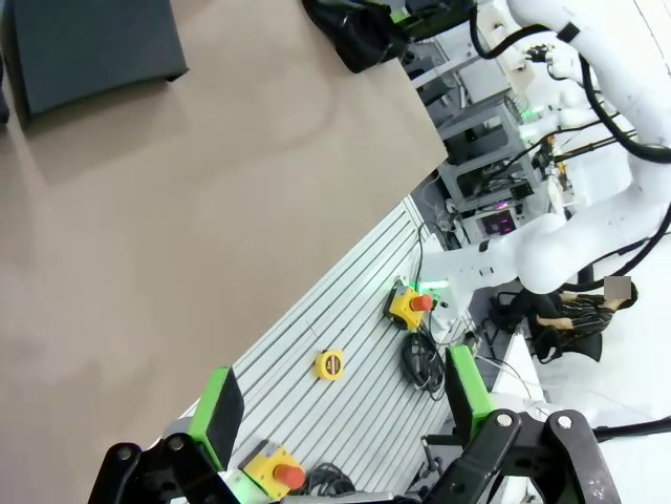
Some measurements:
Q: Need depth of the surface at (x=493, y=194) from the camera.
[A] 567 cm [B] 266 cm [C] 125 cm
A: [B]
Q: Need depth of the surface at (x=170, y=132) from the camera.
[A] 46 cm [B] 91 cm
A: [A]
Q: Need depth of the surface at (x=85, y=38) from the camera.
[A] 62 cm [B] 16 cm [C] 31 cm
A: [C]
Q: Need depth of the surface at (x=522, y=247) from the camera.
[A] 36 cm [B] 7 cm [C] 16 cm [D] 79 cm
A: [D]
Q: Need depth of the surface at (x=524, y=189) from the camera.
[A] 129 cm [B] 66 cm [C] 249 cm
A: [C]
